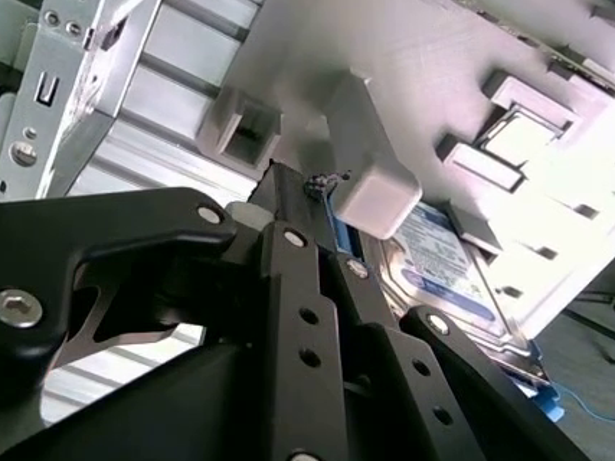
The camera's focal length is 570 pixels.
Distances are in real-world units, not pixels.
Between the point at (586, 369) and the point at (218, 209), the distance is 68.8 in.
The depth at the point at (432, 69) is 13.8 in.
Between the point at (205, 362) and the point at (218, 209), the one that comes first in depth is the point at (205, 362).
